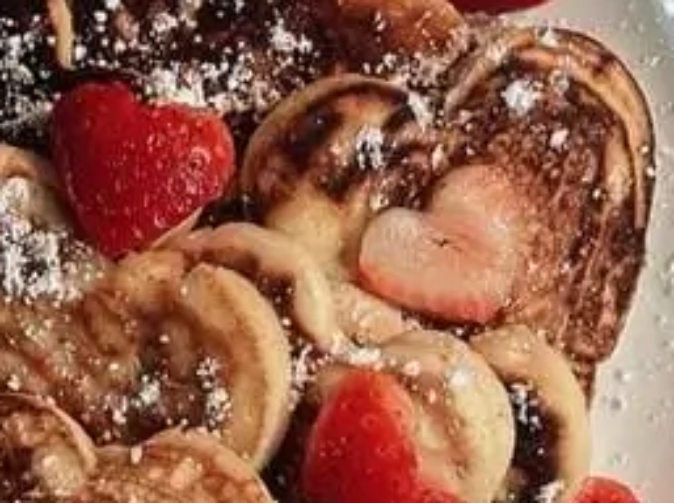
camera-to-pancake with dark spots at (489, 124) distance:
29.5 in.
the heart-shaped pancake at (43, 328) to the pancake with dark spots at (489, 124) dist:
4.1 in.
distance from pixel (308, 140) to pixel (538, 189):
2.0 in.
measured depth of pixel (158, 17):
29.5 in.
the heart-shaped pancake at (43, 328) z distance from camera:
29.2 in.
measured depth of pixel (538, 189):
29.5 in.
